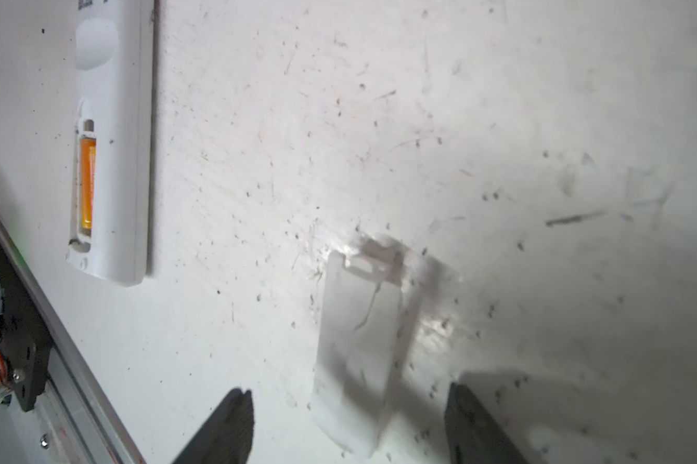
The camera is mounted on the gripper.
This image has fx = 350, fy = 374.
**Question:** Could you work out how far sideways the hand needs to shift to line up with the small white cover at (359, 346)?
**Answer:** right: 0.4 cm

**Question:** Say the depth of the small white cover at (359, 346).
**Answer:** about 10.9 cm

